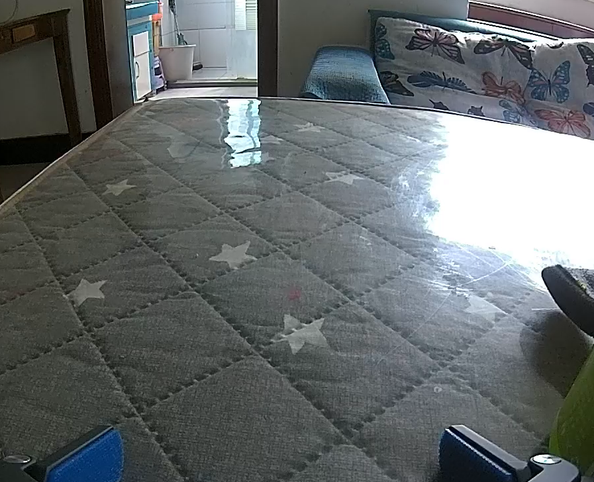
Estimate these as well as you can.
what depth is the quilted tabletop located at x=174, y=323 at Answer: 7.8 inches
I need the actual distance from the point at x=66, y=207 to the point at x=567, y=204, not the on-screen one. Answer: 13.8 inches
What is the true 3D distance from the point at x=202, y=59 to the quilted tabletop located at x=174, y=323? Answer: 157.9 inches
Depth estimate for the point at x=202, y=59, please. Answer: 150.8 inches
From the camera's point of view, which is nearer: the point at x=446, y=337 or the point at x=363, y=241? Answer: The point at x=446, y=337
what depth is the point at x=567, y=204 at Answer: 12.9 inches
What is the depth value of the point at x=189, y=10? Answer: 148.0 inches
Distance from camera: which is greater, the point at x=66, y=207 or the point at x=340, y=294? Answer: The point at x=66, y=207
